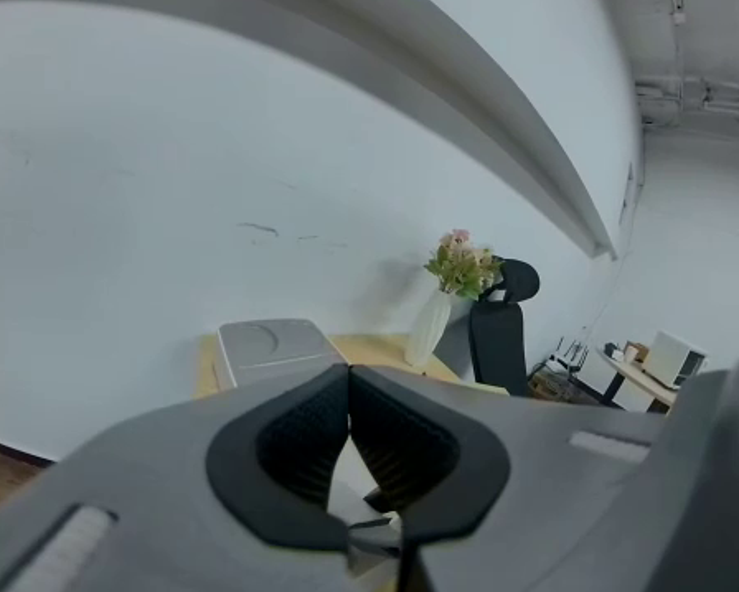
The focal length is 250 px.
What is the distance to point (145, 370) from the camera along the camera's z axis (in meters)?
0.45

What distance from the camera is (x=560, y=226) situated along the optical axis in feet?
4.11

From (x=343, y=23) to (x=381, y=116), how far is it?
9.03 inches

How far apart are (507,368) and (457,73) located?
1.02 metres

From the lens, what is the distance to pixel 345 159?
1.582 ft

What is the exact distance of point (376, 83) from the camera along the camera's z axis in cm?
43.3

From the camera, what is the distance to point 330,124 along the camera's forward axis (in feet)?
1.42

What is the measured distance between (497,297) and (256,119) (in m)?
1.00

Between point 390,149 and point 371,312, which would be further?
point 371,312

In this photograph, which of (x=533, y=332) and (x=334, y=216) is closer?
(x=334, y=216)

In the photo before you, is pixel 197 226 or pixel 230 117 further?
pixel 197 226

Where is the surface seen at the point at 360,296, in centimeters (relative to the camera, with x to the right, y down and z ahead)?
(-2.4, 0.1, 66.9)

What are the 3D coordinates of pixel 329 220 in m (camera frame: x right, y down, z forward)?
(-0.090, -0.168, 0.528)

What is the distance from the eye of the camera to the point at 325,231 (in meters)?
0.54

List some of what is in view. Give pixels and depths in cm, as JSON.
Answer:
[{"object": "white wall", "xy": [152, 208], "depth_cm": 33.5}]

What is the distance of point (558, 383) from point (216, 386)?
2478mm

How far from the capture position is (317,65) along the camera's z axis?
0.36 metres

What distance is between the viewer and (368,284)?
0.67 meters
